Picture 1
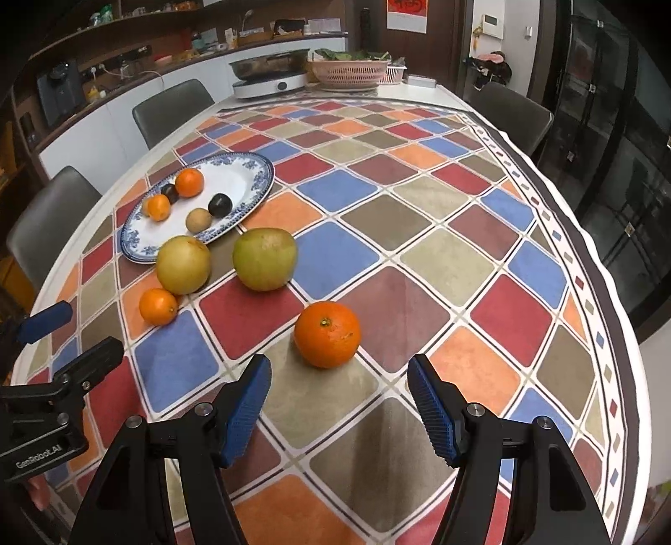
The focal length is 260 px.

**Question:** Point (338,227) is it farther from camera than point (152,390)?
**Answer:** yes

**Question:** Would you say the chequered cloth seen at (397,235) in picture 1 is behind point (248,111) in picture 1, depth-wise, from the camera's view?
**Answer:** no

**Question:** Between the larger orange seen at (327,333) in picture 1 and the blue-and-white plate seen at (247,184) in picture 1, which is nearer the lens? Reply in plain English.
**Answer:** Of the larger orange seen at (327,333) in picture 1 and the blue-and-white plate seen at (247,184) in picture 1, the one nearer the lens is the larger orange.

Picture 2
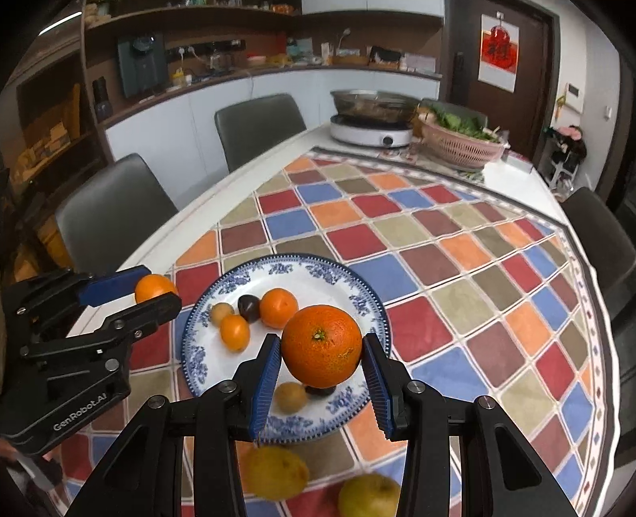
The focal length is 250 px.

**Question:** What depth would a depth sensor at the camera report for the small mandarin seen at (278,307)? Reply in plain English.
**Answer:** The estimated depth of the small mandarin seen at (278,307) from the camera is 233mm.

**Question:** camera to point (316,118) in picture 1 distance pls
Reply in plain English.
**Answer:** The distance from the camera to point (316,118) in picture 1 is 436mm.

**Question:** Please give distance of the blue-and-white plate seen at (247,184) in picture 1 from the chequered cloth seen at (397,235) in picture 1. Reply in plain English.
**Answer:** A string stretched from the blue-and-white plate seen at (247,184) in picture 1 to the chequered cloth seen at (397,235) in picture 1 would measure 190mm.

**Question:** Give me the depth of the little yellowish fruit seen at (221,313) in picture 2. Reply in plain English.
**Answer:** The image puts the little yellowish fruit seen at (221,313) in picture 2 at a depth of 241mm.

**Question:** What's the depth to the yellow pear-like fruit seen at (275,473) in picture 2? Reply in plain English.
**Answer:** Looking through the camera, the yellow pear-like fruit seen at (275,473) in picture 2 is about 118mm away.

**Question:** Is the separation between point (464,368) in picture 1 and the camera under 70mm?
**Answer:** no

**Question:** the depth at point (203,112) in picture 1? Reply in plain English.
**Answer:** The scene depth at point (203,112) in picture 1 is 612mm.

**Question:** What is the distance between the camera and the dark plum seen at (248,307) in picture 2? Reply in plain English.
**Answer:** Seen from the camera, the dark plum seen at (248,307) in picture 2 lies at a depth of 245mm.

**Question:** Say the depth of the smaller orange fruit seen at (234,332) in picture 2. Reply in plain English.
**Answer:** From where the picture was taken, the smaller orange fruit seen at (234,332) in picture 2 is about 221mm away.

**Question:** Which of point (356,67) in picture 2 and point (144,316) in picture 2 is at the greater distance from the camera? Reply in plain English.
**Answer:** Looking at point (356,67) in picture 2 and point (144,316) in picture 2, the one further back is point (356,67) in picture 2.

